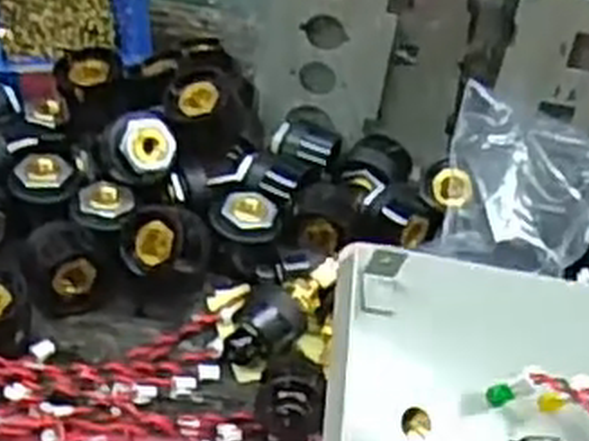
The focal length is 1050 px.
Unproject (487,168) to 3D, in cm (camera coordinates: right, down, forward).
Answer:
(10.2, -2.8, 55.2)

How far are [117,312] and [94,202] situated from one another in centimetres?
5.8

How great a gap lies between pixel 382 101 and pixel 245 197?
0.12m

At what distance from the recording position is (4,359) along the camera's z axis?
0.47 m

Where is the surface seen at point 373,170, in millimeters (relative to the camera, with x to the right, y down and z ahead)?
(45, -28, 590)

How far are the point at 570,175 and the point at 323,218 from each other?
13.7 cm

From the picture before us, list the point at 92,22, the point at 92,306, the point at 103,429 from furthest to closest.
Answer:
the point at 92,22 → the point at 92,306 → the point at 103,429

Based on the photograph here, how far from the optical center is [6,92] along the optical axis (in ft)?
2.02

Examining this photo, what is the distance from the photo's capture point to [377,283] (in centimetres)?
33.0

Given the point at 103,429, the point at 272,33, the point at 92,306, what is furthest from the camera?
the point at 272,33

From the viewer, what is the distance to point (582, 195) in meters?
0.56

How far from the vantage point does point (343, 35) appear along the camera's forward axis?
58.2 centimetres

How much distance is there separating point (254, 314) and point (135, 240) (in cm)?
8.0

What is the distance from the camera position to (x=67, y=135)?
58.4cm

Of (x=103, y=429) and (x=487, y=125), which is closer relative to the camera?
(x=103, y=429)

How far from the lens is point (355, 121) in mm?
615

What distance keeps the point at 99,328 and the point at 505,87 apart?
250mm

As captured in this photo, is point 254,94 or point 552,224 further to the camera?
point 254,94

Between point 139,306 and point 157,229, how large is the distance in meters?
0.04

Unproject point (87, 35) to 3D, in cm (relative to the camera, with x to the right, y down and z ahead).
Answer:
(-13.2, -11.8, 68.1)

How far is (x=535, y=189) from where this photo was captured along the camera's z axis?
22.48 inches

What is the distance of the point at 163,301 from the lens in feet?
1.76
